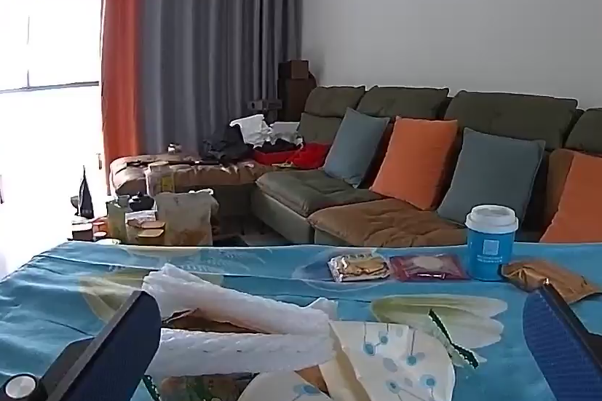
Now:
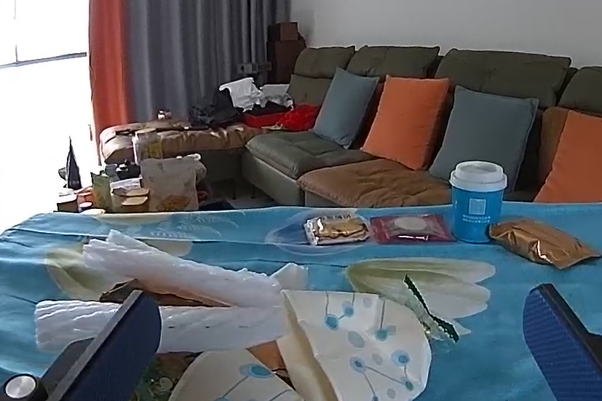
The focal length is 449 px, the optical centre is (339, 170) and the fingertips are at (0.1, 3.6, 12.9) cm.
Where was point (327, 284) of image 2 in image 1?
[355, 316]
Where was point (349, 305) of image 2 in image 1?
[384, 334]
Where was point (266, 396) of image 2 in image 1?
out of view
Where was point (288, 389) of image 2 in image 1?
out of view
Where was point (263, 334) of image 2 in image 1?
[311, 359]
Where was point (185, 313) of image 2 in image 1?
[241, 339]
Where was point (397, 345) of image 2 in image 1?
[425, 369]
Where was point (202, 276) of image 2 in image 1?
[257, 308]
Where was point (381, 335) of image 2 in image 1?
[411, 360]
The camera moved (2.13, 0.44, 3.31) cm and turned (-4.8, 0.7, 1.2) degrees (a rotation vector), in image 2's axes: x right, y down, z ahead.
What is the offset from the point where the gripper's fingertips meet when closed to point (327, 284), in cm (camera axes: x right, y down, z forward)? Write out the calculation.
In image 1: (355, 316)
Lens distortion: small
Corrected for the turn = (355, 316) rotated by (4.8, -0.7, -1.2) degrees = (352, 275)
Disparity in x = 352 - 327 = 25 px
Pixels from centre = 352 - 339 = 13 px
Depth = (focal length · move right - pixels from centre · move ahead) / disparity = (449 · 2.13 - 13 · 3.31) / 25 = (956.37 - 43.03) / 25 = 913.34 / 25 = 36.5 cm
Right of the camera = (x - centre x) · depth / focal length = (327 - 339) · 36.5 / 449 = -1.0 cm
Down from the camera = (y - centre y) · depth / focal length = (284 - 170) · 36.5 / 449 = 9.3 cm
From the fingertips = (right, down, depth) - fingertips = (-1.0, 9.3, 36.5) - (0.1, 3.6, 12.9) = (-1.1, 5.7, 23.6) cm
Between the fingers? no
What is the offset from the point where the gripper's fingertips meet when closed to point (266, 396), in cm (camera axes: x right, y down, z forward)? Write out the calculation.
In image 1: out of view, so can't triangulate
Estimated depth ≈ 17.8 cm
Right of the camera ≈ -3.2 cm
Down from the camera ≈ 9.9 cm
From the fingertips = (right, down, depth) - fingertips = (-3.2, 9.9, 17.8) - (0.1, 3.6, 12.9) = (-3.3, 6.3, 4.9) cm
Between the fingers? no
